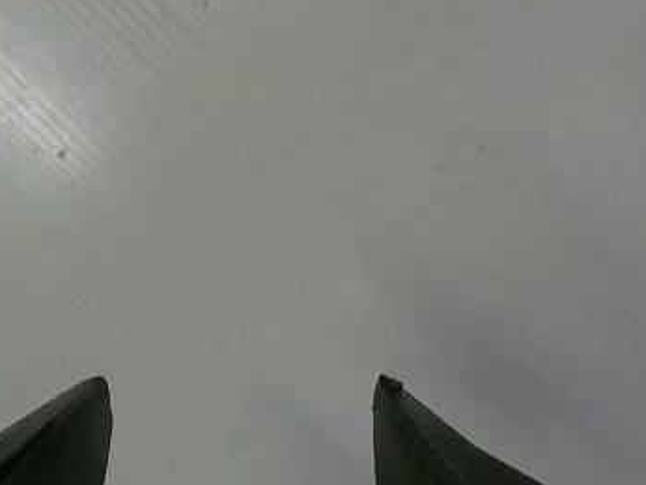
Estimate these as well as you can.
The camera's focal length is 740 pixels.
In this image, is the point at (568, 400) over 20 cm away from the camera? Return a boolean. True
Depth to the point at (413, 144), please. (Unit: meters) That's 0.284 m.
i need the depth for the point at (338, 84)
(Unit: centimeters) Its depth is about 28.1 cm.
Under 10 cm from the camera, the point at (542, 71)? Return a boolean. False
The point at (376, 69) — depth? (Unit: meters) I'd say 0.280 m.
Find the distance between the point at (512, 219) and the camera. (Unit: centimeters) Somewhere near 28.9 cm.
